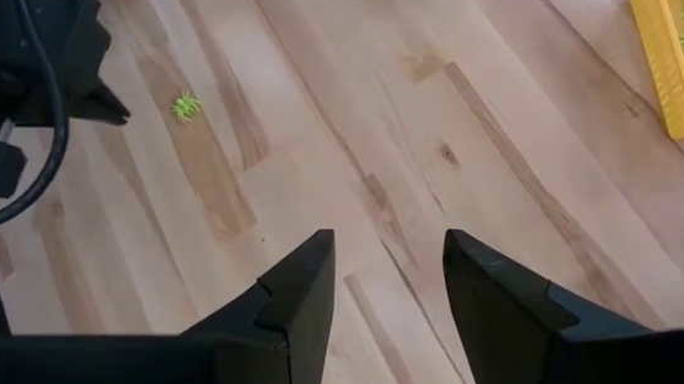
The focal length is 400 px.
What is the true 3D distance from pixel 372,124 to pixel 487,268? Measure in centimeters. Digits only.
28

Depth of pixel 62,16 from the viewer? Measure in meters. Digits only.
0.23

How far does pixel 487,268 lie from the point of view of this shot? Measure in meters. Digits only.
0.08

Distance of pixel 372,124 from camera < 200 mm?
nope

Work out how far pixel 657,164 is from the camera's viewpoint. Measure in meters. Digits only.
0.29

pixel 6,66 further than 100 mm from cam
yep

